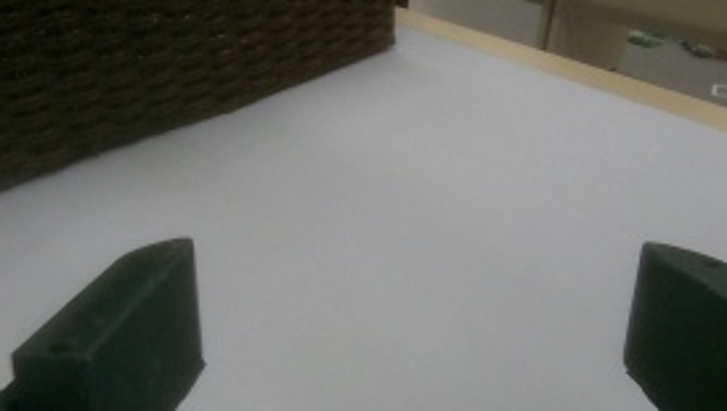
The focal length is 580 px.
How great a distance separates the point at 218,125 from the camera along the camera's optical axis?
410 mm

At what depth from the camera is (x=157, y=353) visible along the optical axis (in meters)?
0.081

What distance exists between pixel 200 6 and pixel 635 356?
35.6 centimetres

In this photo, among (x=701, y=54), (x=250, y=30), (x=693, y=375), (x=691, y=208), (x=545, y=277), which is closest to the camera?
(x=693, y=375)

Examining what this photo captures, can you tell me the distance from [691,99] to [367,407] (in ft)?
1.416

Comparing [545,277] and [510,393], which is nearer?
[510,393]

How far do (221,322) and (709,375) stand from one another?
0.690ft

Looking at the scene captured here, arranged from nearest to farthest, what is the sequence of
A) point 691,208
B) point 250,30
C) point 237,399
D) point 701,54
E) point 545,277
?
1. point 237,399
2. point 545,277
3. point 691,208
4. point 250,30
5. point 701,54

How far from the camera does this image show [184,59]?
1.276 ft

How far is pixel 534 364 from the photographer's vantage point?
238mm

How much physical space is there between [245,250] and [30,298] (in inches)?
4.04

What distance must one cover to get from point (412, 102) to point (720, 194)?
0.703 ft

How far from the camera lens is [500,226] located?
0.316m

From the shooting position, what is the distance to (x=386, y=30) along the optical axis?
52.0cm

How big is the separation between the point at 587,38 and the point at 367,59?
5.496ft

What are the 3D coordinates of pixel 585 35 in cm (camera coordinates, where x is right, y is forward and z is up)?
(72.8, 192.2, 55.7)

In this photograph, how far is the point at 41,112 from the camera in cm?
33.9

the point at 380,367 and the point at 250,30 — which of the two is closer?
the point at 380,367

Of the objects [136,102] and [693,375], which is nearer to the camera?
[693,375]

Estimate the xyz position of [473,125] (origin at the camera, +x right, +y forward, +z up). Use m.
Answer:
(0.078, 0.412, 0.056)

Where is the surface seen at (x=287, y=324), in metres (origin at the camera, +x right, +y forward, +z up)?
(-0.034, 0.256, -0.054)

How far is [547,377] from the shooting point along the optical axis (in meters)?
0.233

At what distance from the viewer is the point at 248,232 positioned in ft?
1.021
